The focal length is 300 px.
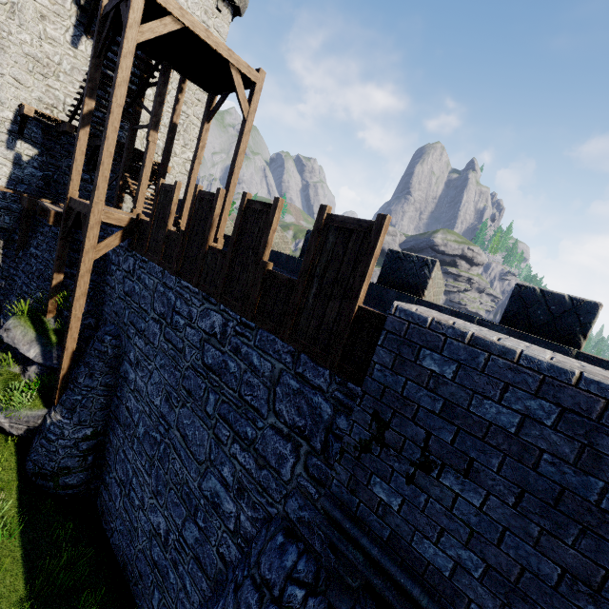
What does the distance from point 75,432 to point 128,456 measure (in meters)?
2.05

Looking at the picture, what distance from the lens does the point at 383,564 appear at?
310cm

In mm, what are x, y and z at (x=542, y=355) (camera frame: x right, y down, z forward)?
(1962, 419, 2506)

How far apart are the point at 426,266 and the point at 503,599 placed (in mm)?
6014

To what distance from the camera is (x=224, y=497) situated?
18.6 feet

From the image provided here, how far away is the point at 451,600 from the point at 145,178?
1373 cm

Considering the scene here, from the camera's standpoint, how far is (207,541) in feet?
19.3

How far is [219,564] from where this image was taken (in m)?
5.61

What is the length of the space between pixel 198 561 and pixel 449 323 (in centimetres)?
677

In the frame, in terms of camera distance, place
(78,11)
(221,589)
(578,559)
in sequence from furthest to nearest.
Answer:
(78,11) → (221,589) → (578,559)

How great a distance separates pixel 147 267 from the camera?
8617 millimetres

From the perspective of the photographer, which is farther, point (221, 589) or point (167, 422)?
point (167, 422)

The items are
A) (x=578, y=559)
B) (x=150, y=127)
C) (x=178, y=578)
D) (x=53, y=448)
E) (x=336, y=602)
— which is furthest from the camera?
(x=150, y=127)

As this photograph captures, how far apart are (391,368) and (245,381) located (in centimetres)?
308

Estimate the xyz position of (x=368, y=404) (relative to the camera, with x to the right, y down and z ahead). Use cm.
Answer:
(73, 113, 344)

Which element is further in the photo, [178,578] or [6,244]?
[6,244]

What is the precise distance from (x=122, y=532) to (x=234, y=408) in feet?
20.5

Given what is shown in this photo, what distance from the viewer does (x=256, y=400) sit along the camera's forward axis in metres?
5.32

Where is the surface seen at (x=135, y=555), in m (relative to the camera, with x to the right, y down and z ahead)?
(-4.29, 6.37, 7.73)

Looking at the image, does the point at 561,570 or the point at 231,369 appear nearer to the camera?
the point at 561,570

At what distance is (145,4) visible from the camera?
810 cm

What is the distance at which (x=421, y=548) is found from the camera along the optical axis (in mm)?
2959

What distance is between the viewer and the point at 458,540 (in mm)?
2762
